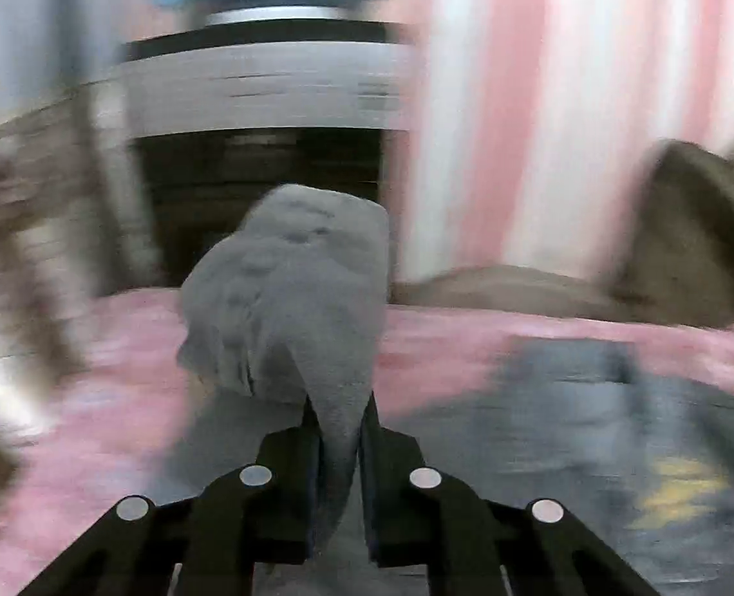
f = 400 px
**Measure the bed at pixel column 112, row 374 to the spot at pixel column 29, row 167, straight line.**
28.5 centimeters

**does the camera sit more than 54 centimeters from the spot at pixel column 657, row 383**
no

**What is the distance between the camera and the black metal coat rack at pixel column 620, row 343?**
not visible

